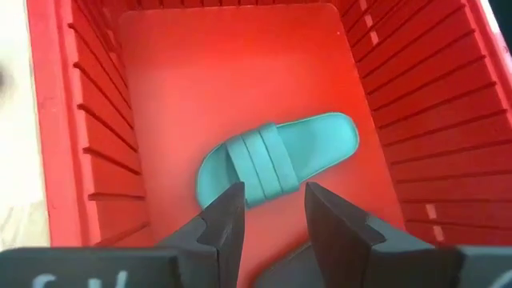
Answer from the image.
[request] How far forward must the end effector still travel before its fingertips draw even with the teal slide? In m, please. Roughly is fine.
[reply] 0.22
[request] Hey, is the hand aimed at the teal slide to within about 0.05 metres?
[reply] Nope
